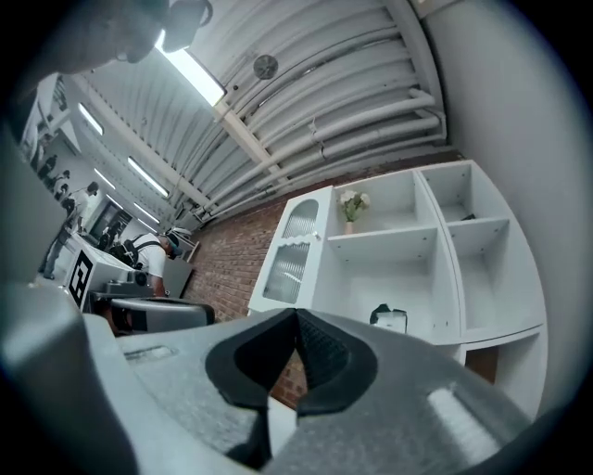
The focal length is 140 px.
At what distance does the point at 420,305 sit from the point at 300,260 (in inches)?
20.95

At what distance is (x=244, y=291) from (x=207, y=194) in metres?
2.89

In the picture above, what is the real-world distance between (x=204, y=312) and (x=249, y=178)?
1.87 meters

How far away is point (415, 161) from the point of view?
3.008ft

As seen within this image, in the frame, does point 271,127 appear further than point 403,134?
Yes

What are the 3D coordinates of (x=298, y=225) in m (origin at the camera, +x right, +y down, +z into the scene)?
(0.009, -0.052, 0.705)

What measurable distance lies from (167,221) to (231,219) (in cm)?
388.7

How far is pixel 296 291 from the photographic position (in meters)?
0.49

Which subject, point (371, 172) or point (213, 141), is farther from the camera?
point (213, 141)

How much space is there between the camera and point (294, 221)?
0.75m

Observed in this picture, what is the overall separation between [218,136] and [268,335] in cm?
250.8

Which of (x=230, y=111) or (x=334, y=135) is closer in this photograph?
(x=334, y=135)

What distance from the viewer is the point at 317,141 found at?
110.6 centimetres

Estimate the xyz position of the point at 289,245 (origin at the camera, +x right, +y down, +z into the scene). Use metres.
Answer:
(-0.036, 0.044, 0.655)

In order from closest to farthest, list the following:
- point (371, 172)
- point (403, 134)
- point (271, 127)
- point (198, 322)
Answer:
point (198, 322) < point (403, 134) < point (371, 172) < point (271, 127)

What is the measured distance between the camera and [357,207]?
2.098 feet

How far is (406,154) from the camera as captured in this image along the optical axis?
0.98 meters

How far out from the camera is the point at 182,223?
382.0cm

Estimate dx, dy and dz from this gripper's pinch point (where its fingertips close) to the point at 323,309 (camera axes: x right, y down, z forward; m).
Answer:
(0.106, 0.218, 0.373)

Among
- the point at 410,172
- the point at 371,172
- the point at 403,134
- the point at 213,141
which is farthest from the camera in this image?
the point at 213,141

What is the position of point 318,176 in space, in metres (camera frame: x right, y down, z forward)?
(0.236, -0.663, 1.483)

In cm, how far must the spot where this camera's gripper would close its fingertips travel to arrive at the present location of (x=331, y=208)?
60.5

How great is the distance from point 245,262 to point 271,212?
68.8 cm

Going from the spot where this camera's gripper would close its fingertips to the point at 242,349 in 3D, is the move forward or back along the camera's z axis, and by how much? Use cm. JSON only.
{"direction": "back", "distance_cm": 5.1}

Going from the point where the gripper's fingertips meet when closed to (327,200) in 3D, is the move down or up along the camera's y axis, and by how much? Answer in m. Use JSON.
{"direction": "up", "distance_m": 0.229}

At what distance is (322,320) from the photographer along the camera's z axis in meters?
0.09

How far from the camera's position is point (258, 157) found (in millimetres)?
1642
